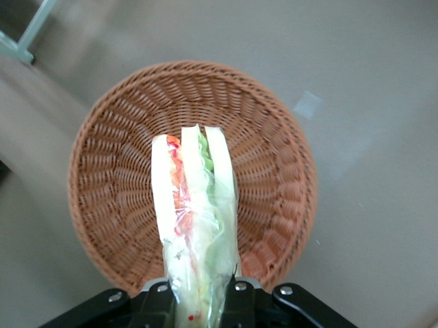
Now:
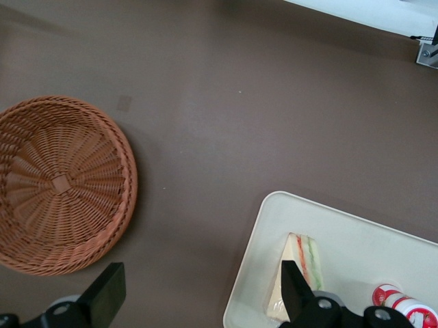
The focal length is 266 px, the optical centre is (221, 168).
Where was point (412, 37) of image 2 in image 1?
out of view
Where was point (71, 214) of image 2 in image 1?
hidden
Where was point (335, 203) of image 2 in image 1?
out of view
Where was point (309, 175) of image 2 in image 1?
out of view
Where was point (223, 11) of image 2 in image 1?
out of view
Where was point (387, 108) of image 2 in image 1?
out of view
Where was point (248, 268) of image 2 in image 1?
out of view
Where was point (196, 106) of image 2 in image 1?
[411, 152]
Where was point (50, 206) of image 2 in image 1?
hidden
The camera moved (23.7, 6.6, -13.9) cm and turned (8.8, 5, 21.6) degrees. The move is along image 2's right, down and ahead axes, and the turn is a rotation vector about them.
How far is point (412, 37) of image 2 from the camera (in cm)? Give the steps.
In image 1: out of view, so can't triangulate
Depth ≈ 47.2 cm
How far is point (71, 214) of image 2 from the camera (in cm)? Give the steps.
In image 1: hidden, so can't triangulate
Depth ≈ 46.8 cm
